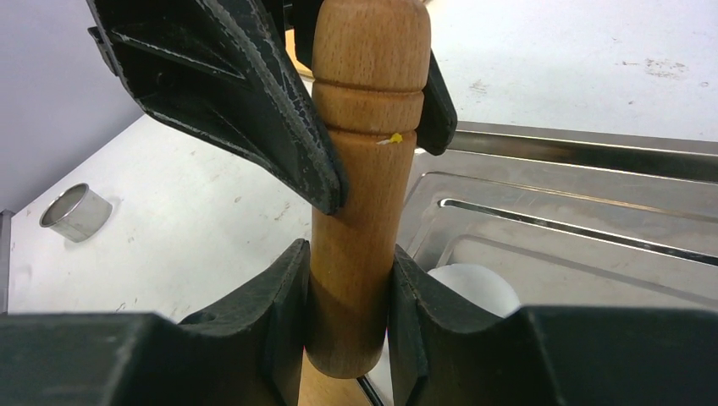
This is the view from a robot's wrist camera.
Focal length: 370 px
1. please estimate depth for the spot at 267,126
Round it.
Approx. 0.09 m.
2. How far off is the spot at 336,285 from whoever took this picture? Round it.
Approx. 0.11 m.
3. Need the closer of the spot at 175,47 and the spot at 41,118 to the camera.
The spot at 175,47.
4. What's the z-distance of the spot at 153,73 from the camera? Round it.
Approx. 0.11 m.
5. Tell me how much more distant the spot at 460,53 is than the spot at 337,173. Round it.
Approx. 0.24 m.
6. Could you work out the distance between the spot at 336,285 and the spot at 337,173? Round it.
Approx. 0.04 m.
